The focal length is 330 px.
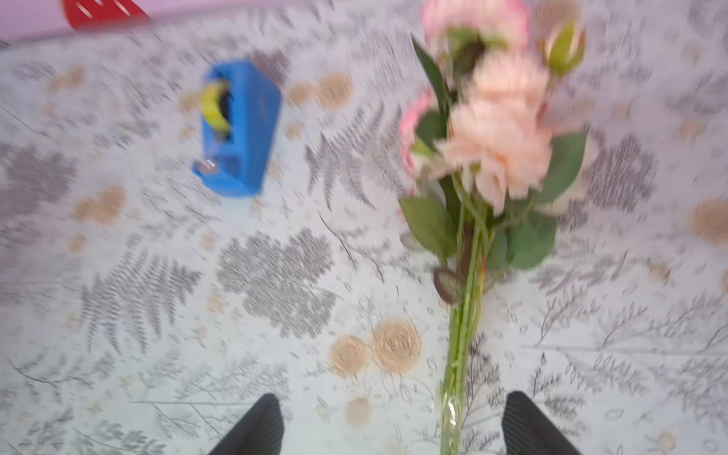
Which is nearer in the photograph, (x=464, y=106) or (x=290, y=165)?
(x=464, y=106)

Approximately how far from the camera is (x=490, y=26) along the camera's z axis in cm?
21.5

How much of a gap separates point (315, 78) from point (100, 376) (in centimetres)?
35.4

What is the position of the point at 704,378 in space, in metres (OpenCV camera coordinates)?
(0.215, 0.089, 0.187)

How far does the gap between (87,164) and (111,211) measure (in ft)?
0.280

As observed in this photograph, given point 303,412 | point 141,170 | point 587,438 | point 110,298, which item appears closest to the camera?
point 587,438

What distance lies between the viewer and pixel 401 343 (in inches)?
10.15

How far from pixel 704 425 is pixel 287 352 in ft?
0.964

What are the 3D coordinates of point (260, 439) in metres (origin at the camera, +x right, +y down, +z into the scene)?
(-0.025, 0.049, 0.085)

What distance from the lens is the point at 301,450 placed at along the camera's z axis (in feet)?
0.867

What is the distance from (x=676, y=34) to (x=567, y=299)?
0.722 feet

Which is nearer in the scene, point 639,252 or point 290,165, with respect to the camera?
point 639,252

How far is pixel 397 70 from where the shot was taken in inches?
12.70

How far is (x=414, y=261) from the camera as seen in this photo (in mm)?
271

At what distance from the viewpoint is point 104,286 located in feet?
1.247

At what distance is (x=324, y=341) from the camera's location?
28.0 centimetres

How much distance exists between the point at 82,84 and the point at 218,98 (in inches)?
12.70

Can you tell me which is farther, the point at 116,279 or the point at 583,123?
the point at 116,279

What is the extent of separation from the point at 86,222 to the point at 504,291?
1.533 feet

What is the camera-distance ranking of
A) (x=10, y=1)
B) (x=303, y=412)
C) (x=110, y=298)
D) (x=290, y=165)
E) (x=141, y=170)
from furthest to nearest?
(x=10, y=1), (x=141, y=170), (x=110, y=298), (x=290, y=165), (x=303, y=412)

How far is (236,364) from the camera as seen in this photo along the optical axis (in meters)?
0.302

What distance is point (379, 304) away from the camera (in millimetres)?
271

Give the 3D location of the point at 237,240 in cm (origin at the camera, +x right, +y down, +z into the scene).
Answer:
(-12.2, 1.2, 33.6)
